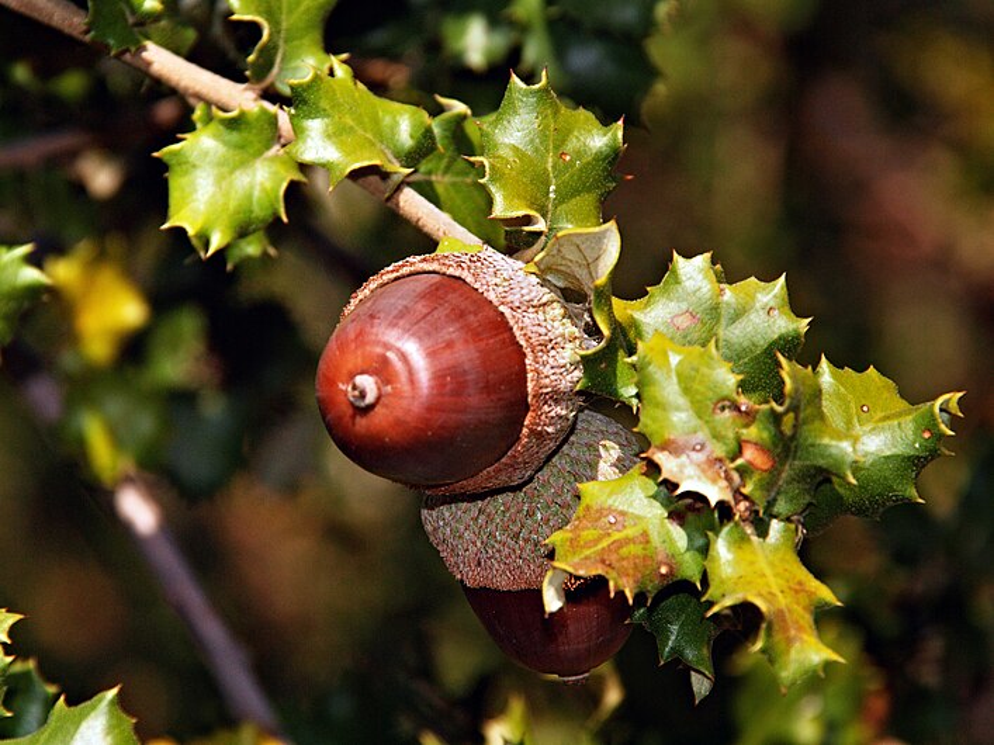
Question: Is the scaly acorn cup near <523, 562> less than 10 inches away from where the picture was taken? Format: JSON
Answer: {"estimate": true}

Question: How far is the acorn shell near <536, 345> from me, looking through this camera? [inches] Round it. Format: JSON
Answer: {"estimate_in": 6}

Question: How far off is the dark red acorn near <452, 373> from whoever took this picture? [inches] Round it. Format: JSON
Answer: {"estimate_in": 6}

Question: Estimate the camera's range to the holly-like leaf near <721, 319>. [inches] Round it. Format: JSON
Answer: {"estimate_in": 6}

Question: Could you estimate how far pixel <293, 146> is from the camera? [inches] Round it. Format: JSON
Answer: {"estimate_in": 7}

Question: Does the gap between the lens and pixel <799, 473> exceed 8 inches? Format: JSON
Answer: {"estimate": false}

